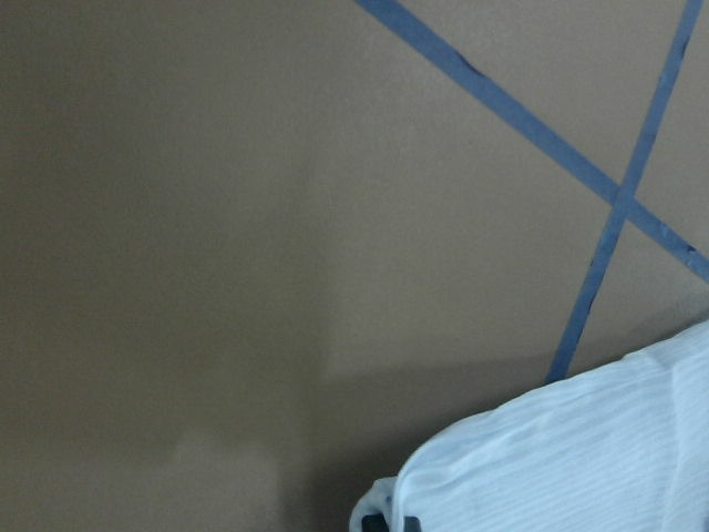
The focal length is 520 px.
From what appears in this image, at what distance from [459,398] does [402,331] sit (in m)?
0.036

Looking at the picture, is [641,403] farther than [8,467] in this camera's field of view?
Yes

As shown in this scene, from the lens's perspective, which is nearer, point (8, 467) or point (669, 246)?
point (8, 467)

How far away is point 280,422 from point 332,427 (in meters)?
0.019

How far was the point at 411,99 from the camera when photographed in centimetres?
18.0

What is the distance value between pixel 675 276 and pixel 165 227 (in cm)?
22.7

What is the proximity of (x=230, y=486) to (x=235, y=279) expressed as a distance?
0.064 meters

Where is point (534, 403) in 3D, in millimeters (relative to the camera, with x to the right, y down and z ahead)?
(72, 54, 206)

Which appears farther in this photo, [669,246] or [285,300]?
[669,246]

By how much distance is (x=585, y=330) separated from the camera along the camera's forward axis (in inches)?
8.62

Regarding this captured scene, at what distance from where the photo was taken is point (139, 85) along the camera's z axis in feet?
0.474

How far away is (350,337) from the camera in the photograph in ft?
0.573

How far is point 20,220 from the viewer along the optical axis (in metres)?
0.135

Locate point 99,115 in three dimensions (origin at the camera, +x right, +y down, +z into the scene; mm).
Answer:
(-70, -42, 141)

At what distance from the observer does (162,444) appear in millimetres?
152

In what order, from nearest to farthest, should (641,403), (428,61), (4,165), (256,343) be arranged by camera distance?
(4,165) < (256,343) < (428,61) < (641,403)

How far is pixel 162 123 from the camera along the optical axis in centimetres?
14.7

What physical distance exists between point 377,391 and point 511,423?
0.060m

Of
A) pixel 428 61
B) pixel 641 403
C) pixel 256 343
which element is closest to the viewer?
pixel 256 343

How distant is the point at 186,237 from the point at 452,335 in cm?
10.0

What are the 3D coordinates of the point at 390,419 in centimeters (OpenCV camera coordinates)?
(1.3, 5.3, 18.3)

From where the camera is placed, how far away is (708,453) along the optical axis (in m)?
0.248

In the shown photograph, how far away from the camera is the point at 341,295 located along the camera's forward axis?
0.566ft
